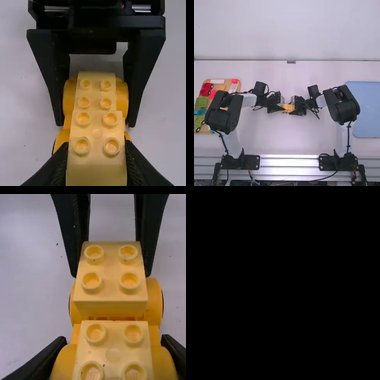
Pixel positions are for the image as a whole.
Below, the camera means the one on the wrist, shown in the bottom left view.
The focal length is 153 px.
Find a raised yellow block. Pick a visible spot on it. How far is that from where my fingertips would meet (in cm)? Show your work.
Where the fingertips would meet: pixel (115, 344), depth ≈ 9.5 cm
Raised yellow block: pixel (110, 271), depth ≈ 7.0 cm
Forward = object depth − fingertip depth = 7.0 − 9.5 = -2.5 cm
Right of the fingertips ≈ -0.2 cm
Down from the fingertips ≈ -4.3 cm
Straight-line distance = √(forward² + right² + down²) = √((-2.5)² + (-0.2)² + (-4.3)²) = 5.0 cm
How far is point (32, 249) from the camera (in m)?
0.168
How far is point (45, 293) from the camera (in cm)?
13.0
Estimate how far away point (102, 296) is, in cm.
6.4
